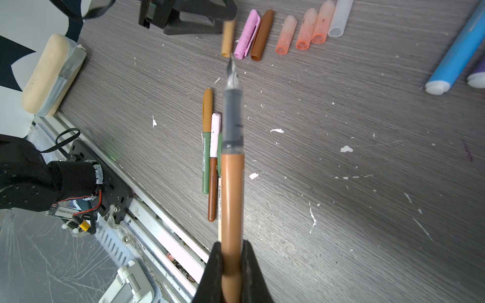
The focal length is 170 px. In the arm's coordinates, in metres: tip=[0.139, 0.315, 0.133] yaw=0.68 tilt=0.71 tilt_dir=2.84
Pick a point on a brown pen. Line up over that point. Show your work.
Brown pen: at (232, 188)
Where the gripper would land: (230, 249)
Offset right in the picture ≈ 0.010 m
Offset up in the picture ≈ 0.033 m
Picture right, in the arm's axes = (cos(yaw), sin(yaw)) = (cos(0.68), sin(0.68)) = (0.778, 0.629)
Picture up, in the arm's axes = (-sin(yaw), cos(yaw)) = (-0.629, 0.778)
Move = offset right × picture right + offset up × picture up = 0.010 × (0.778, 0.629) + 0.033 × (-0.629, 0.778) = (-0.013, 0.032) m
New position = tip + move = (0.139, 0.315) + (-0.013, 0.032) = (0.126, 0.347) m
Length of the move = √((-0.013)² + 0.032²) = 0.035 m
Already lined up (within 0.02 m)? 0.035 ≥ 0.02, so no
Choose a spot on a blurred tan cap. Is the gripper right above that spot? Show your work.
Blurred tan cap: at (227, 39)
Where the gripper would land: (230, 249)
Offset right in the picture ≈ -0.051 m
Offset up in the picture ≈ 0.209 m
Picture right, in the arm's axes = (cos(yaw), sin(yaw)) = (cos(0.68), sin(0.68)) = (0.778, 0.629)
Picture up, in the arm's axes = (-sin(yaw), cos(yaw)) = (-0.629, 0.778)
Move = offset right × picture right + offset up × picture up = -0.051 × (0.778, 0.629) + 0.209 × (-0.629, 0.778) = (-0.171, 0.131) m
New position = tip + move = (0.139, 0.315) + (-0.171, 0.131) = (-0.032, 0.446) m
Length of the move = √((-0.171)² + 0.131²) = 0.215 m
Lined up (within 0.02 m)? 0.215 ≥ 0.02, so no
